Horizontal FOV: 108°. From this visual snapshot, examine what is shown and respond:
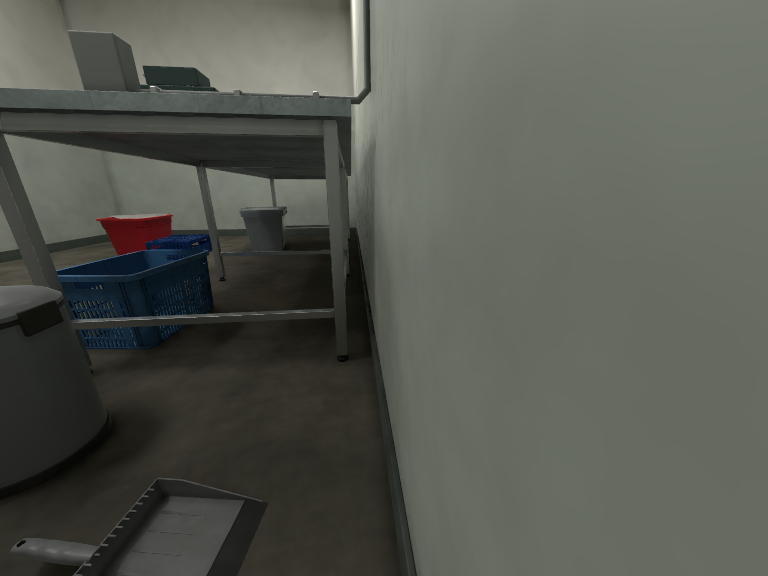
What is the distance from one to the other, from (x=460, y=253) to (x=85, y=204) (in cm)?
473.3

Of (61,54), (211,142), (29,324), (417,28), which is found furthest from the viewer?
(61,54)

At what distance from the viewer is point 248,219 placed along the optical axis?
8.879ft

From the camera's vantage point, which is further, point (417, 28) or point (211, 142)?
point (211, 142)

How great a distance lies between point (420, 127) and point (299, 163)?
1.703m

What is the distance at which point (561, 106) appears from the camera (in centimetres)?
9.1

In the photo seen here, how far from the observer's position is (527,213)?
0.111 m

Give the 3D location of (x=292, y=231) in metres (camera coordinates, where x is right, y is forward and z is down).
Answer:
(-1.311, 4.040, -0.810)

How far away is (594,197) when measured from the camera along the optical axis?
0.080 meters

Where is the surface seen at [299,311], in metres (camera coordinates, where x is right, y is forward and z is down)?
(-0.283, 0.943, 0.079)

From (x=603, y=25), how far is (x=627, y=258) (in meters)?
0.063

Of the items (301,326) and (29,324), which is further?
(301,326)

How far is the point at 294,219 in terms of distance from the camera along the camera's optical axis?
157.59 inches

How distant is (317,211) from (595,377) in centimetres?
419.7

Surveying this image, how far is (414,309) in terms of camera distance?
33.0 centimetres

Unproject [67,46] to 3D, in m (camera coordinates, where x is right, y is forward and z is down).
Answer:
(-3.483, 3.102, -2.657)

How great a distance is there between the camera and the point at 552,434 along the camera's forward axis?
0.333 ft

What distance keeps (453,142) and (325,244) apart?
321.2 cm

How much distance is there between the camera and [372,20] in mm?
700

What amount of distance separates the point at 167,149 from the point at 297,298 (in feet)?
2.989

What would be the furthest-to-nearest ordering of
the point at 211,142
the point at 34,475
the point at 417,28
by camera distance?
the point at 211,142, the point at 34,475, the point at 417,28

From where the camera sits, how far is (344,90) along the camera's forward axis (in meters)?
3.575

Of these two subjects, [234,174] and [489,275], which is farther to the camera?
[234,174]
